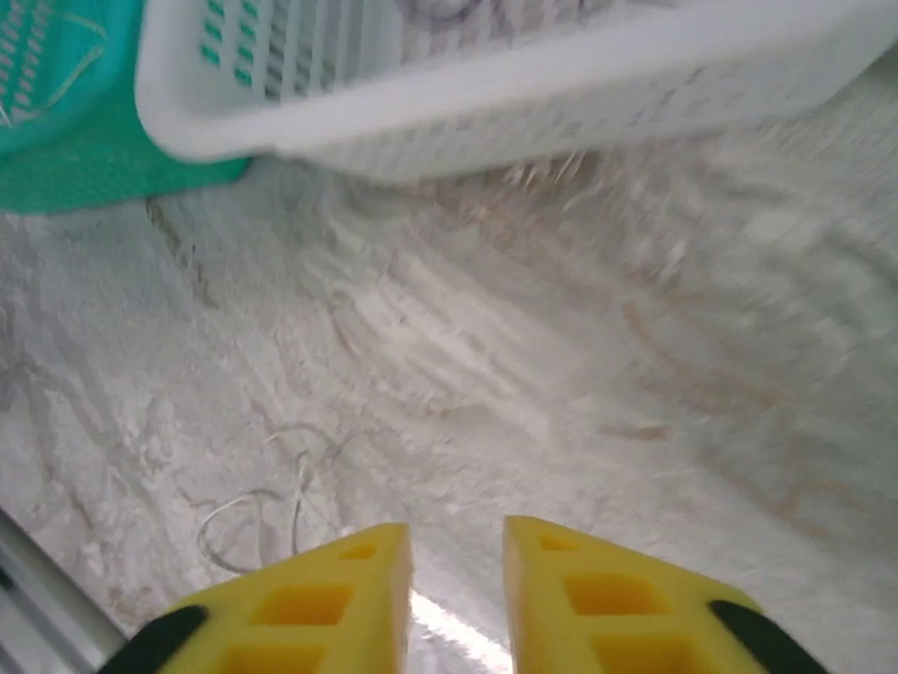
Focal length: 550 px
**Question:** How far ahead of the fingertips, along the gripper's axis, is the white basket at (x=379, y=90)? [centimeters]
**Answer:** About 8.9 centimeters.

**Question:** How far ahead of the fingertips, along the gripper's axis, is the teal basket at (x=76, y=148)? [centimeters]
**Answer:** About 15.9 centimeters.

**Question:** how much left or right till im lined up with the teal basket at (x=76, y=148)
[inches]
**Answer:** Left by 5.9 inches.

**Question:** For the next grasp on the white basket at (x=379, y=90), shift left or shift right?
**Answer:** Left.

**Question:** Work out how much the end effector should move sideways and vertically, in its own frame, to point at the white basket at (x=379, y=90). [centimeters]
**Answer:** Left by 2.0 centimeters / up by 6.9 centimeters.

